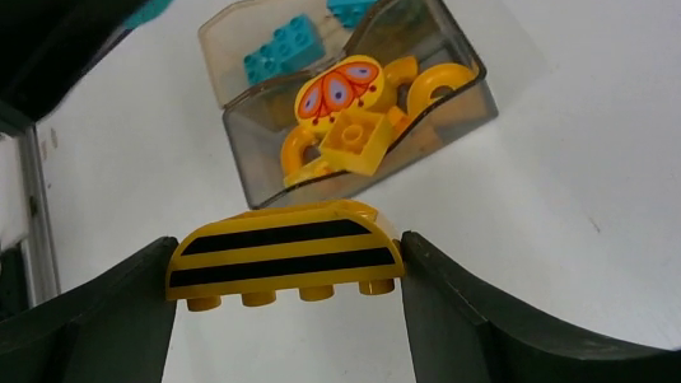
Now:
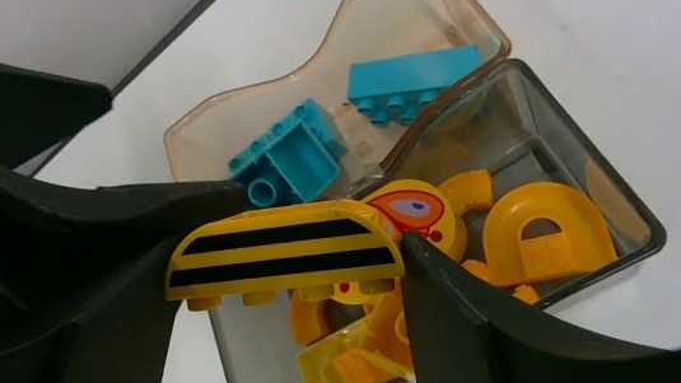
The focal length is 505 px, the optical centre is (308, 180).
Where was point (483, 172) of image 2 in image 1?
[412, 58]
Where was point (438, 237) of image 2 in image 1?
[374, 89]
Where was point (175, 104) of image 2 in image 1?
[200, 19]
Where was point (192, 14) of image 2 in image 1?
out of view
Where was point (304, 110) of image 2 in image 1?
[298, 21]
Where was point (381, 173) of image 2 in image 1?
[343, 54]
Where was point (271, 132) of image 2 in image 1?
[274, 36]
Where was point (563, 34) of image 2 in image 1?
out of view
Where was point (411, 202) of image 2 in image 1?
[359, 69]
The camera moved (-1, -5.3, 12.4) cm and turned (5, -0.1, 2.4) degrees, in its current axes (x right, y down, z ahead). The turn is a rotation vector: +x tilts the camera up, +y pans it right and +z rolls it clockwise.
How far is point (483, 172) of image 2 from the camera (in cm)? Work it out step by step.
Same point in image 1: (412, 58)
Lens distortion: small
With the camera's turn undone = (412, 58) rotated by (-5, 0.1, -2.4) degrees = (407, 100)
Disparity in x = 407 − 483 = -76 px
Pixels from centre = 407 − 308 = 99 px
Depth = (focal length × move right − pixels from centre × move ahead) ÷ disparity = (505 × (-1) − 99 × 12.4) ÷ (-76) = (-505 − 1227.6) ÷ (-76) = -1732.6 ÷ (-76) = 22.8 cm
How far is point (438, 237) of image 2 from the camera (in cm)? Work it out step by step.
Same point in image 1: (374, 89)
Lens distortion: small
With the camera's turn undone = (374, 89) rotated by (-5, 0.1, -2.4) degrees = (371, 131)
Disparity in y = 131 − 237 = -106 px
Pixels from centre = 131 − 180 = -49 px
Depth = (focal length × move down − pixels from centre × move ahead) ÷ disparity = (505 × (-5.3) − (-49) × 12.4) ÷ (-106) = (-2676.5 − (-607.6)) ÷ (-106) = -2068.9 ÷ (-106) = 19.5 cm
